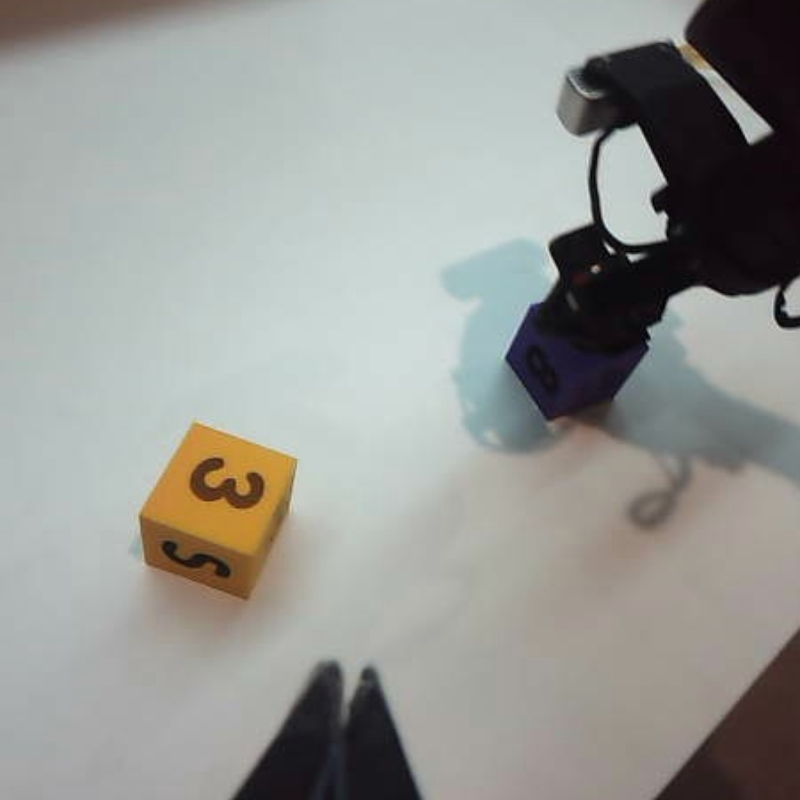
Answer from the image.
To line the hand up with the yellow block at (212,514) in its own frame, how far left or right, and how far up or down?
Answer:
left 8.4 centimeters / down 13.9 centimeters
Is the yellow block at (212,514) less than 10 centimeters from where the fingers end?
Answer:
no
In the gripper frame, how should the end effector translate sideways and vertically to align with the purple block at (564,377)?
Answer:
right 8.2 centimeters / down 13.8 centimeters
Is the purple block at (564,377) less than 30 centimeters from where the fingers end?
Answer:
no
